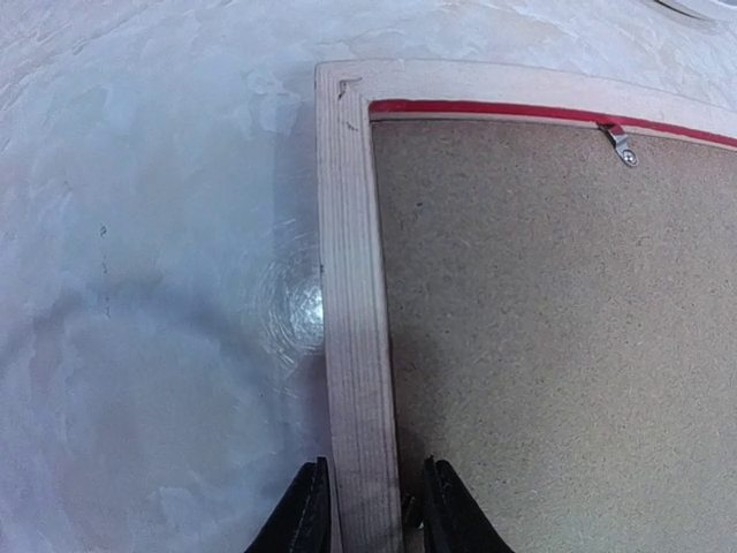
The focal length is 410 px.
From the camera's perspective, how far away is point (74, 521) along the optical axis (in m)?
0.096

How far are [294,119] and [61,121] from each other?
9.9 centimetres

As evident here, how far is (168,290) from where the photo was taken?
0.370ft

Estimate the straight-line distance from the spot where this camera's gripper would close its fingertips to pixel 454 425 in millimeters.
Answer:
25

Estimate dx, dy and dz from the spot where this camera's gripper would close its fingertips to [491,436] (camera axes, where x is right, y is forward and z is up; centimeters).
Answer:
(3.1, 0.7, 0.8)

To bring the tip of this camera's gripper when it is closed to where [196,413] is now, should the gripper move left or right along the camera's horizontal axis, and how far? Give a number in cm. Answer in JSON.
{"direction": "left", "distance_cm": 5.2}

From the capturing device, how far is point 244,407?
10.8 cm

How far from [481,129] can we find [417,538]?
0.120 meters

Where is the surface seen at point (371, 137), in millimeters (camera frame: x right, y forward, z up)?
(1, 115, 41)

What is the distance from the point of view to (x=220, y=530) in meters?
0.100

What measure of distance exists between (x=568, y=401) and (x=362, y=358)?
0.201ft

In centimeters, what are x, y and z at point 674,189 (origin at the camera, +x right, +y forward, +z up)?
(11.2, 11.8, 3.2)

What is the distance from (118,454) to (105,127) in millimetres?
114

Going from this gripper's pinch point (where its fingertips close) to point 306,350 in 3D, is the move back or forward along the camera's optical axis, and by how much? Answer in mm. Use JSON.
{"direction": "forward", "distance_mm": 18}

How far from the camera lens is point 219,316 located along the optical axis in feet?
0.369

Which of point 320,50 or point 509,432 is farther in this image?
point 320,50

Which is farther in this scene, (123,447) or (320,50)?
(320,50)

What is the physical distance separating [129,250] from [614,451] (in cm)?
16.3

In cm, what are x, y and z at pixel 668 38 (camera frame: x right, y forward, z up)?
(16.0, 14.9, 12.8)

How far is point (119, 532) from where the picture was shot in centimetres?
9.7

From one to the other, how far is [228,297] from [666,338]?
139 mm

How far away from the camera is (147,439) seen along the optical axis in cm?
10.4

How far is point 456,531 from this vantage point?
0.062 meters

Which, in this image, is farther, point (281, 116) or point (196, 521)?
point (281, 116)

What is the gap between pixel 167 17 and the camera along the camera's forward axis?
5.19 inches
